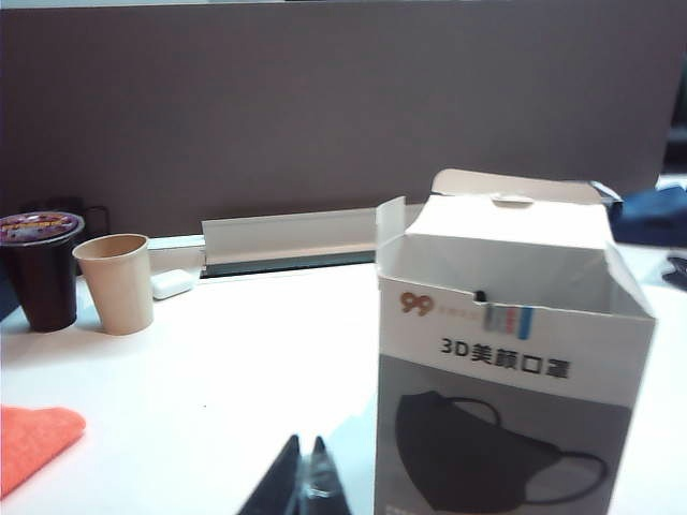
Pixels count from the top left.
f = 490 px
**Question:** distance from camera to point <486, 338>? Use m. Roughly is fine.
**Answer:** 0.22 m

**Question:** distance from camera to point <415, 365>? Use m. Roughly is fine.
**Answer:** 0.24 m

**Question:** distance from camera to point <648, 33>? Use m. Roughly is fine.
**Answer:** 0.76 m

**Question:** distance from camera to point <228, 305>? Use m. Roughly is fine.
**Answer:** 0.58 m

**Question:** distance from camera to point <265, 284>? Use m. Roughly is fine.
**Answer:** 0.64 m

